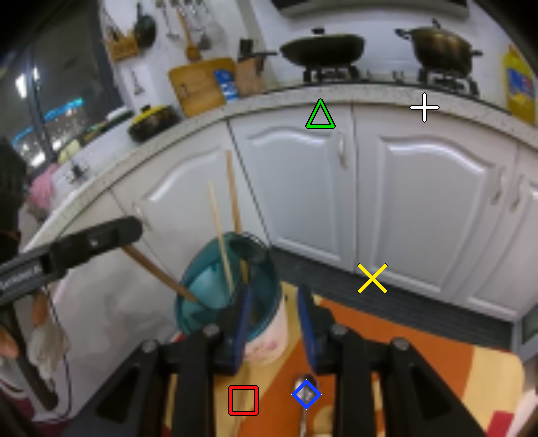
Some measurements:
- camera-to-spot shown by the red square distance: 20.8 cm
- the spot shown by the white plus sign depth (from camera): 27.3 cm
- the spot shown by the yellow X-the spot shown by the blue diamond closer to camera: the spot shown by the blue diamond
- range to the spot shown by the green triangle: 45.6 cm
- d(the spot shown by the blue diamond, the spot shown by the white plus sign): 53.5 cm
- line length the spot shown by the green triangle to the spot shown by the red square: 61.3 cm
